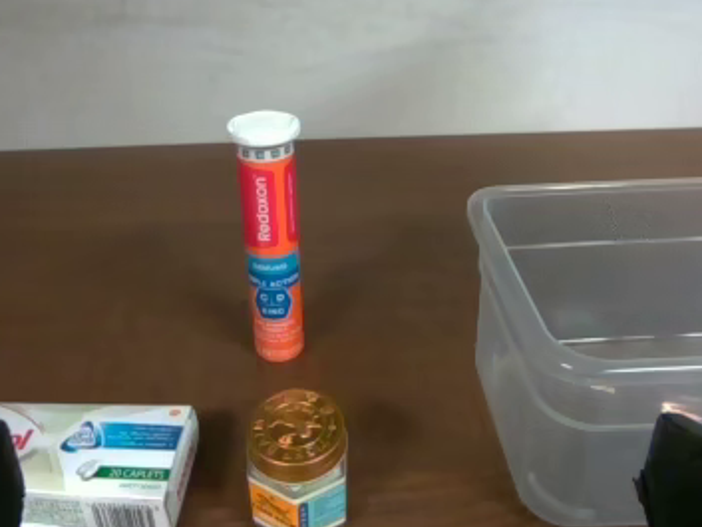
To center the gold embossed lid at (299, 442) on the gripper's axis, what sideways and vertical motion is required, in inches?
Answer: Left by 0.6 in / down by 4.3 in
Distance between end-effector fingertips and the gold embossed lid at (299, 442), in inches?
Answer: 6.2 in
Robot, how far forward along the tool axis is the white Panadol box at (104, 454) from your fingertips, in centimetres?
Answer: 12.6 cm
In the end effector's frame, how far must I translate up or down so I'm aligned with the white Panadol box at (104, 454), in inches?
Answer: Down by 5.1 in
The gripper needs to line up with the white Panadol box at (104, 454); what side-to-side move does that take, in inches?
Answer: Left by 3.8 in
